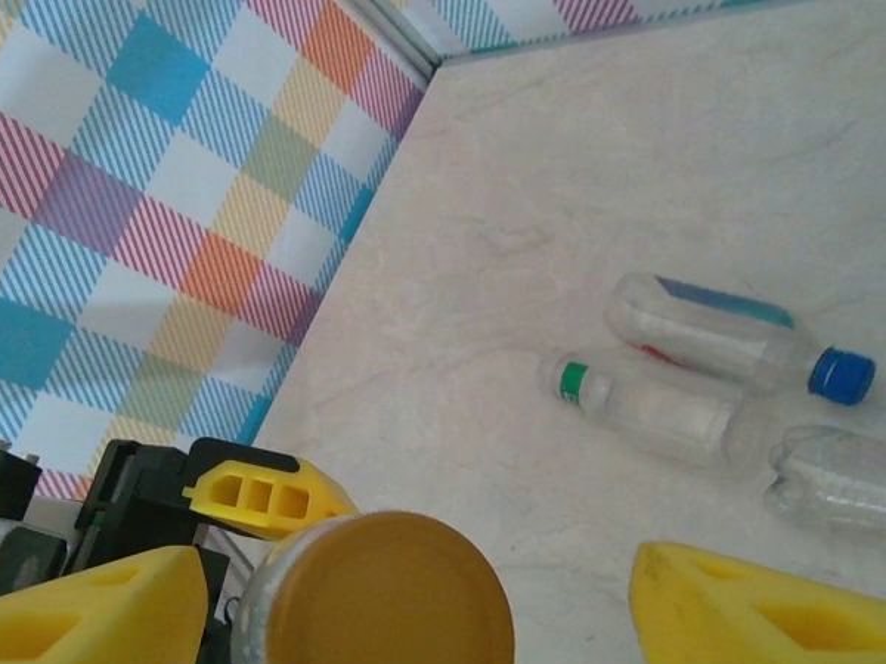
> Locate the tan cap and estimate the distance from the camera (centimetres). Answer "missing" if you can't see it.
column 383, row 613, 9.0 centimetres
